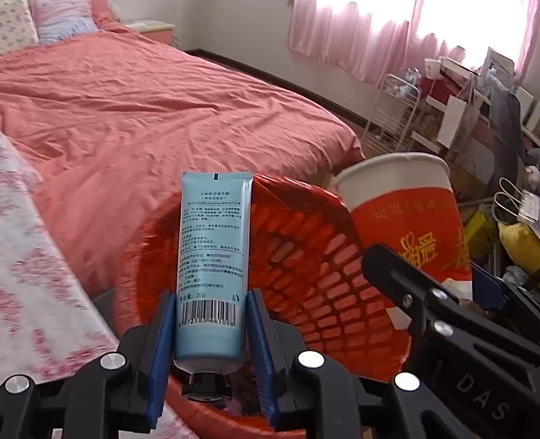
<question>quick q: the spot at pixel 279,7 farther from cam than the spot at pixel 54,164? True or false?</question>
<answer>True.</answer>
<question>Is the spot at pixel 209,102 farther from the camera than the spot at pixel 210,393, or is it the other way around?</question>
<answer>spot at pixel 209,102</answer>
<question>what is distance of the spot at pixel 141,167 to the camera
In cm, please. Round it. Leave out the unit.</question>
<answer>61</answer>
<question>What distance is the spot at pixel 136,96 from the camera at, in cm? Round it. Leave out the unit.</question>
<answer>85</answer>
